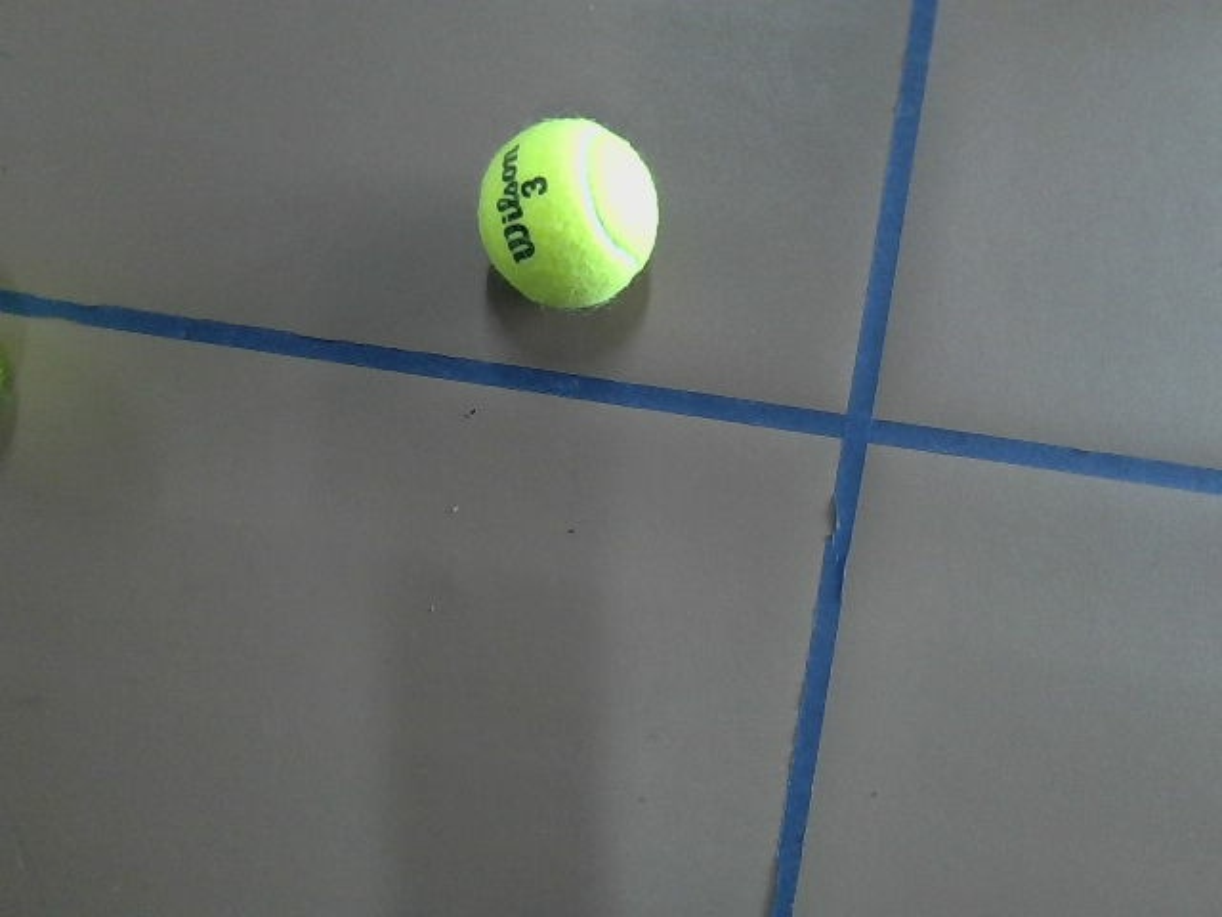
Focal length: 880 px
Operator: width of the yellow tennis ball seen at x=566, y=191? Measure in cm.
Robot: ~6.4 centimeters
